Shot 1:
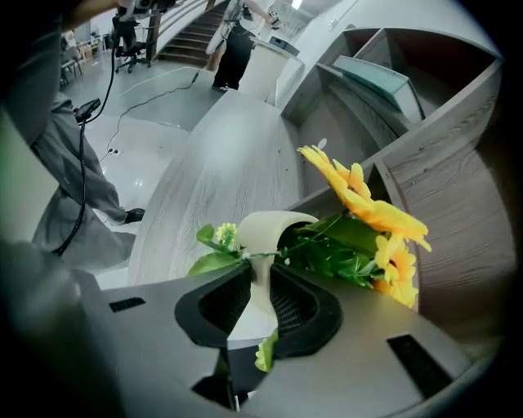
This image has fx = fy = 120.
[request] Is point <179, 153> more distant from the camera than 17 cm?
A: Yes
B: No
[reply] A
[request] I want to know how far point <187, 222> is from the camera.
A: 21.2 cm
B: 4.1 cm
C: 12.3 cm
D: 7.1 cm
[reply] A
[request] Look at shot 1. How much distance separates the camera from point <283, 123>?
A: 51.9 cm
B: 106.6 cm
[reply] A
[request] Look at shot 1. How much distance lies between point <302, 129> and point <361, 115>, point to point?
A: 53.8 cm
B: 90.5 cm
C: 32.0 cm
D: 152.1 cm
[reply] C
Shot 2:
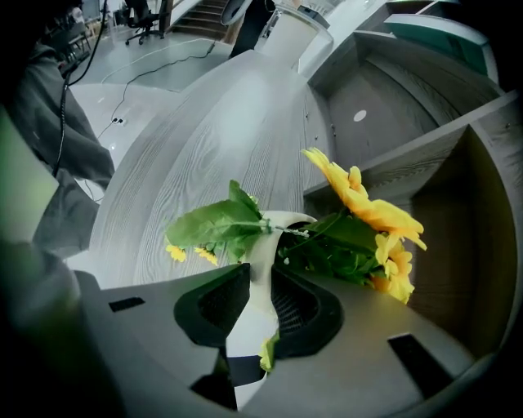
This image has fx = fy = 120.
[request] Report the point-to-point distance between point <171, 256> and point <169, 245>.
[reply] 1.2 cm
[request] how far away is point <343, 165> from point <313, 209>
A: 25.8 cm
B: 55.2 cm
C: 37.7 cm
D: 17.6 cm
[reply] D
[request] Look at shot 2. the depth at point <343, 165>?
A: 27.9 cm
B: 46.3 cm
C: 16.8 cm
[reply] A
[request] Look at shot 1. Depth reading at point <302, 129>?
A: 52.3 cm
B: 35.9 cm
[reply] A
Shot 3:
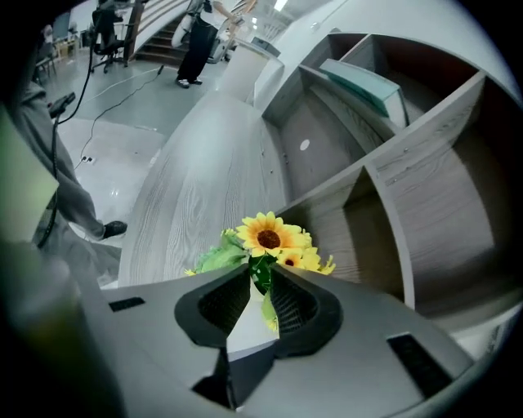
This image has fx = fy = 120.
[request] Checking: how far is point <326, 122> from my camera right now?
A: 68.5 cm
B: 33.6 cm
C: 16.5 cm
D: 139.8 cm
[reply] B
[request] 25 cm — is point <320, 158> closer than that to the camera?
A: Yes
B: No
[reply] B
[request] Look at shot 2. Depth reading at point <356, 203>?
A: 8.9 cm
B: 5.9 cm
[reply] A
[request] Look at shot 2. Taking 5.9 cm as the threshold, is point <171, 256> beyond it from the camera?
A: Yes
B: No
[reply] A
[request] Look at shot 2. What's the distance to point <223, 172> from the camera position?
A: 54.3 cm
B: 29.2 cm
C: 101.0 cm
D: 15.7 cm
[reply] D
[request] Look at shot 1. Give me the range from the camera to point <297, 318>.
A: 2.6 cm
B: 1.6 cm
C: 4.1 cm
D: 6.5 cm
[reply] D
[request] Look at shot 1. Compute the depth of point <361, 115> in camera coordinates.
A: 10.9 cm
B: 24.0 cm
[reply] B
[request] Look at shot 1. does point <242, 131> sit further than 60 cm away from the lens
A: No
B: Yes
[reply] A
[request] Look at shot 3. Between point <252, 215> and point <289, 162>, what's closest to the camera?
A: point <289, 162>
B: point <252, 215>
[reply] B
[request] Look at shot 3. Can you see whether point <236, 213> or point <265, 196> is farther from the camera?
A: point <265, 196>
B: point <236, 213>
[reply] A
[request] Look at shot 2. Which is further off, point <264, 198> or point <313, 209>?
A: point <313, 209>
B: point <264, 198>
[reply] A
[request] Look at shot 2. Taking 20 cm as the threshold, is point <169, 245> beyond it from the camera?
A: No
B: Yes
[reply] A
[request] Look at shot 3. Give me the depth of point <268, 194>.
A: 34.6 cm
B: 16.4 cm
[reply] A
